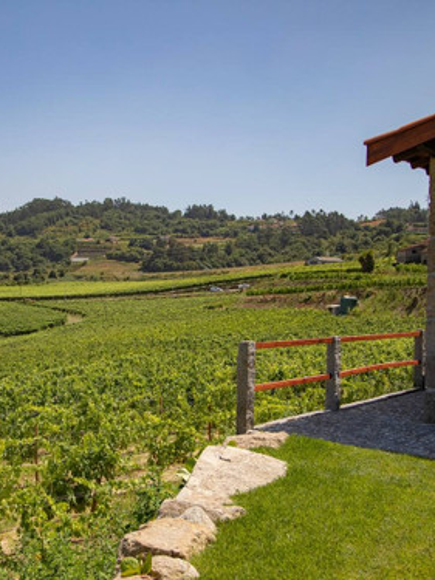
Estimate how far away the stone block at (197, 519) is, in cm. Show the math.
Opposite edges: (181, 514), (217, 531)
Real size ≈ 33.4 cm
Size in pixels = √((217 - 181)² + (531 - 514)²) = 40 px
Focal length ≈ 560 px
Distance = focal length × real size / size in pixels = 560 × 33.4 / 40 = 467.6 cm
